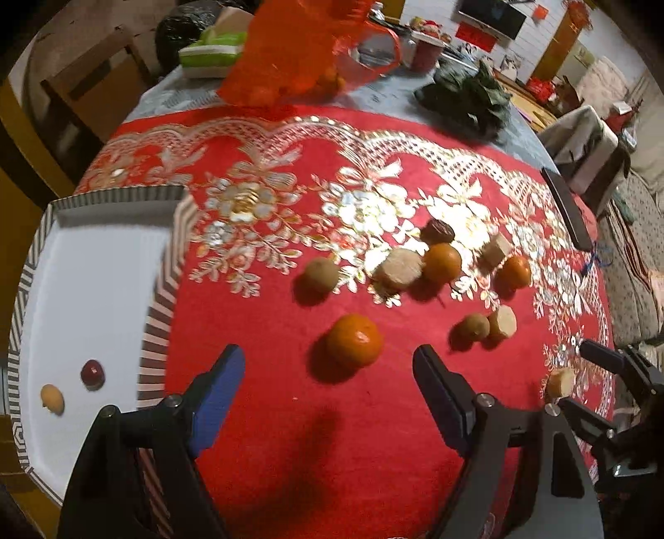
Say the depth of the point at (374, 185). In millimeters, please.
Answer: 233 millimeters
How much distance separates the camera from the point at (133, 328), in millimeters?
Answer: 158 millimeters
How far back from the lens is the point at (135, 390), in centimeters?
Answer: 14.1 centimeters
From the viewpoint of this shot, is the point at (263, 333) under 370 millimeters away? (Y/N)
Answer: Y
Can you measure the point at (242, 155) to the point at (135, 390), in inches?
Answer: 9.5 inches
